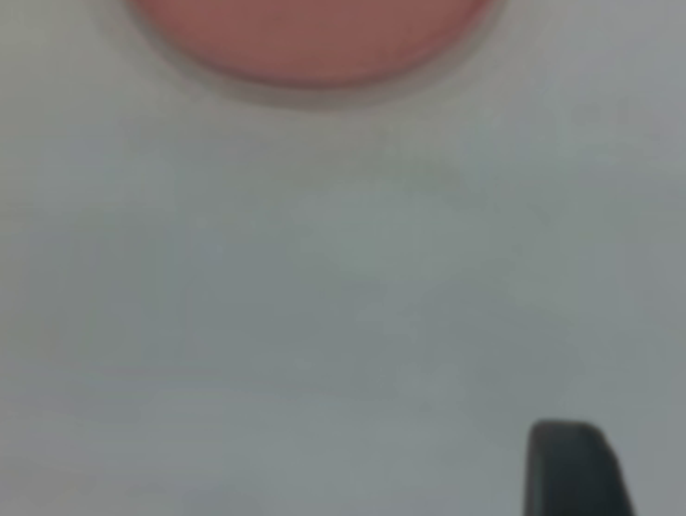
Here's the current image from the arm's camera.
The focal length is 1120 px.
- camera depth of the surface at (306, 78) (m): 0.522
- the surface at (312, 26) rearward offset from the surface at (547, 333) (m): 0.072
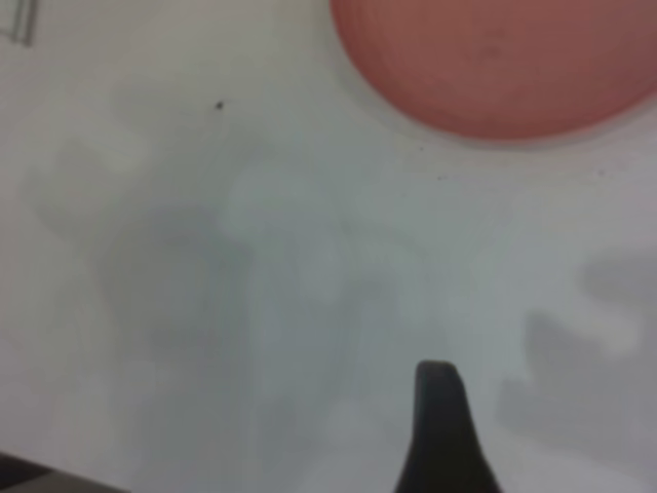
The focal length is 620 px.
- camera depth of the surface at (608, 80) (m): 0.300
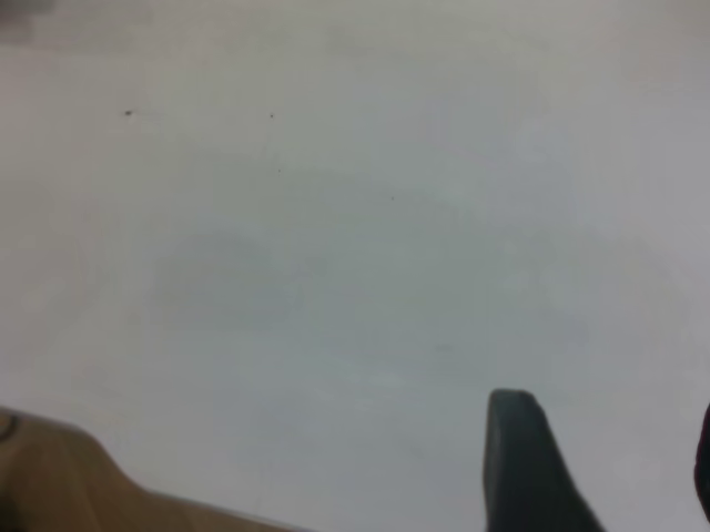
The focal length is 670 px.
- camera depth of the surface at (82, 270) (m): 0.474
